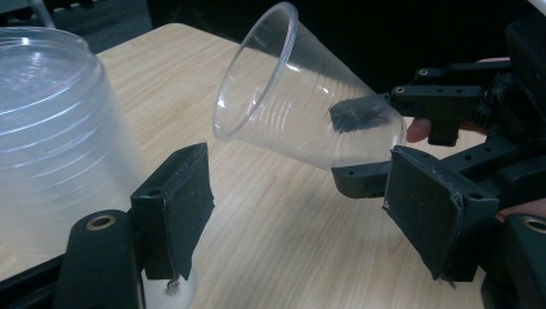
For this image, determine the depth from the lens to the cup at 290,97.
About 11.9 cm.
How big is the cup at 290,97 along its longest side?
About 8.7 cm.
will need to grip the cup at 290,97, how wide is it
roughly 5.8 cm
